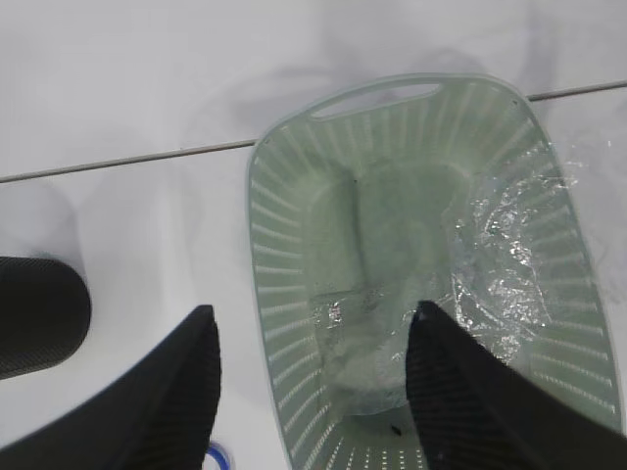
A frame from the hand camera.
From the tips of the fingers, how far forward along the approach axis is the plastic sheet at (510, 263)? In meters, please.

0.151 meters

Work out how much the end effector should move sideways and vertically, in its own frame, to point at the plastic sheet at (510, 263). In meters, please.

Right by 0.123 meters, down by 0.074 meters

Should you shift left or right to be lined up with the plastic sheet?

Right

